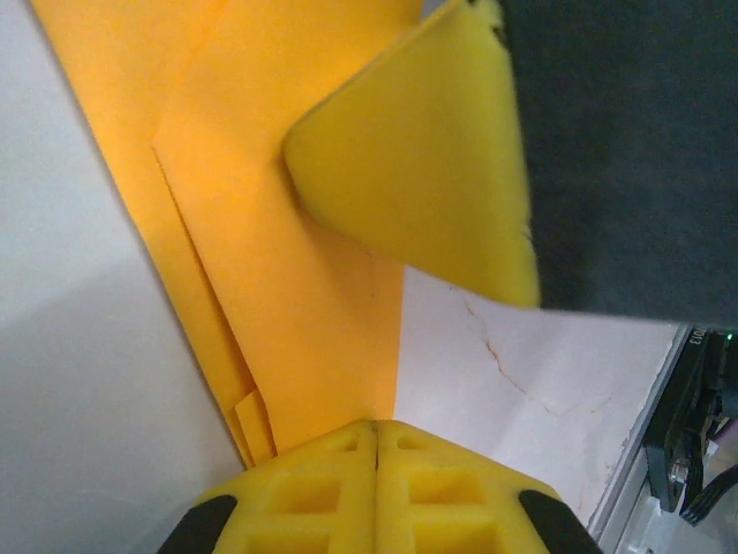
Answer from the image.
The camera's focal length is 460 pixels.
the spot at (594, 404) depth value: 184 millimetres
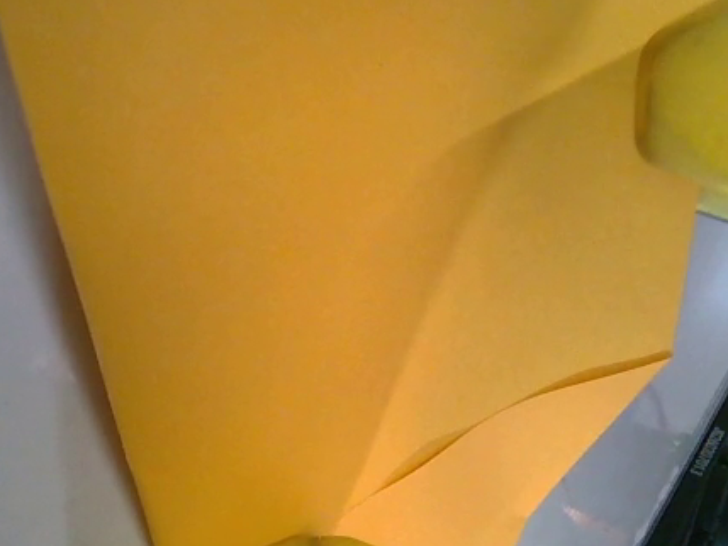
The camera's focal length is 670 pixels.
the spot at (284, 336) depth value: 74 millimetres
